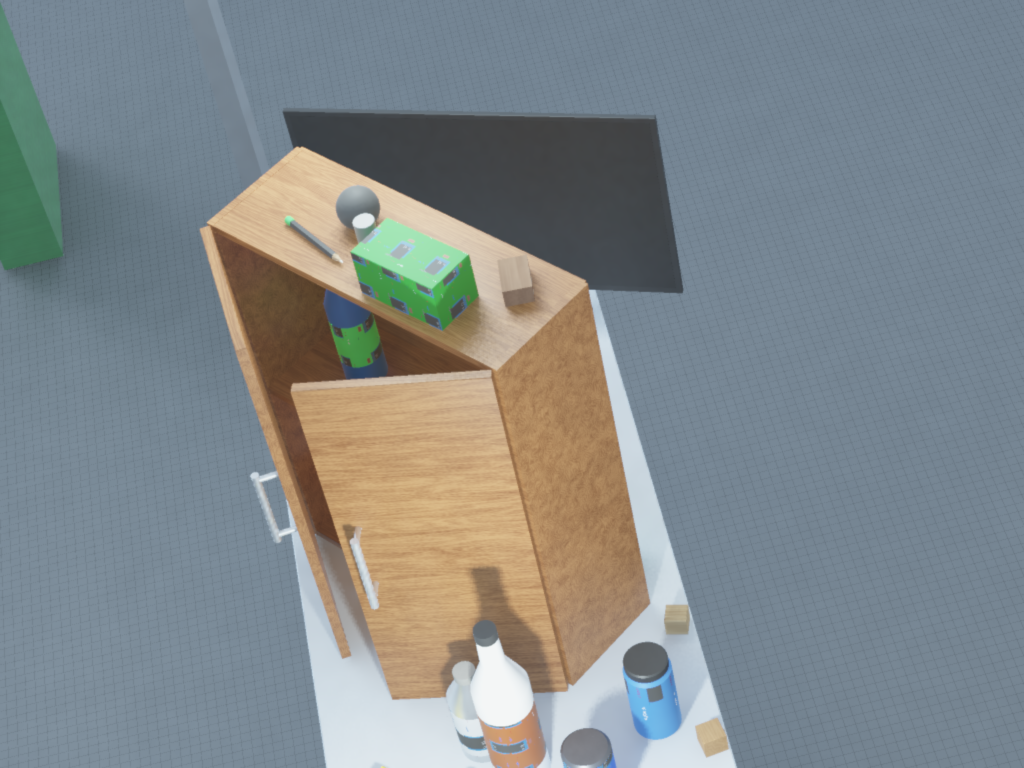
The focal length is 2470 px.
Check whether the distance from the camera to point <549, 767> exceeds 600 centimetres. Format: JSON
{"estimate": false}
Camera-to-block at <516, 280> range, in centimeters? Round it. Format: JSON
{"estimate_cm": 299}
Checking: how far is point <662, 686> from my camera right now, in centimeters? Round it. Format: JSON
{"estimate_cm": 320}
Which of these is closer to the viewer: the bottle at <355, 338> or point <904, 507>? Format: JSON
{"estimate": "bottle at <355, 338>"}
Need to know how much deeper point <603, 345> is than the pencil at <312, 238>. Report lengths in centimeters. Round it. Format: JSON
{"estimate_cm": 68}
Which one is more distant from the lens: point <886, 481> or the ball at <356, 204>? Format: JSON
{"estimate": "point <886, 481>"}
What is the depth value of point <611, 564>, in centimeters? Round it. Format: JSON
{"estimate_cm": 332}
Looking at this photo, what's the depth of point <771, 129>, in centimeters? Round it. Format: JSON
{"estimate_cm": 530}
